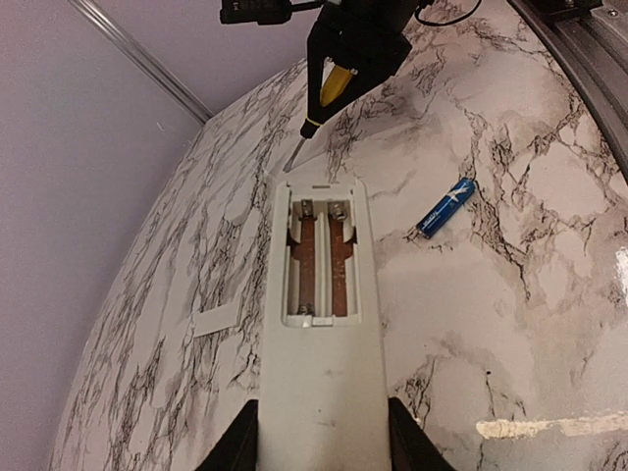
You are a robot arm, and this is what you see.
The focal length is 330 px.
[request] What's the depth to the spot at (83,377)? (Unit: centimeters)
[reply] 40.9 cm
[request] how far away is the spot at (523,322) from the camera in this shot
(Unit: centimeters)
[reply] 12.4 cm
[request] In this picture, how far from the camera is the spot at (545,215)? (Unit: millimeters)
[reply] 143 mm
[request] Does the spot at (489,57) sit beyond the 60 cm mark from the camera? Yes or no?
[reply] no
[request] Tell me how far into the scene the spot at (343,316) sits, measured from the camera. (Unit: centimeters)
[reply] 9.9 cm
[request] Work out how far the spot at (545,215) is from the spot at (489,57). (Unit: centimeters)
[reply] 18.4 cm
